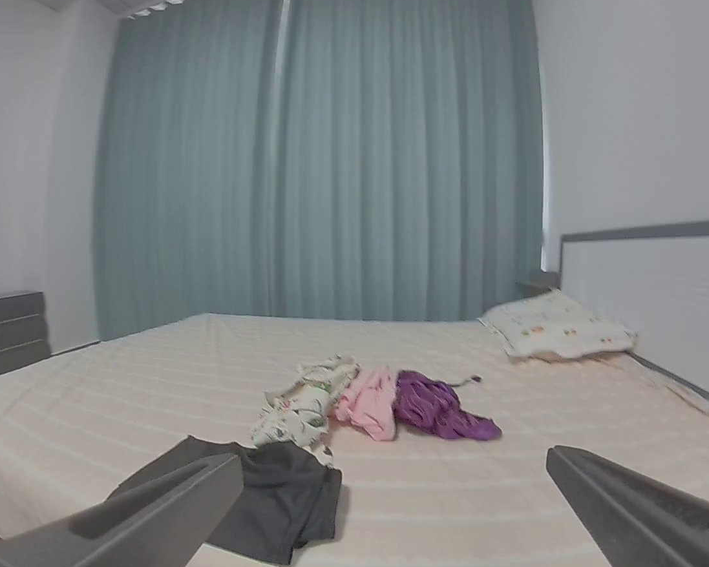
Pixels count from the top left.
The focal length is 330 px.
Please tell me the depth of point (298,228) as seen from the camera. Tell me briefly.
The photo places point (298,228) at a depth of 2.07 m.

What distance is point (255,150) from the camera at? Tell me briefly.
Point (255,150) is at a depth of 2.07 m.

Camera distance of point (562,310)? Tell me briefly.
Point (562,310) has a depth from the camera of 1.20 m.

Range to point (587,466)? Tell me briefly.
Point (587,466) sits 0.07 m from the camera.

Range to point (675,201)? Tell me briefly.
The camera depth at point (675,201) is 0.71 m.

Camera-to-point (313,82) range? Answer in a sentence.
From where the picture was taken, point (313,82) is about 1.97 m away.

Give the depth of point (167,117) relative to the camera. Answer in a sentence.
From the viewpoint of this photo, point (167,117) is 2.17 m away.

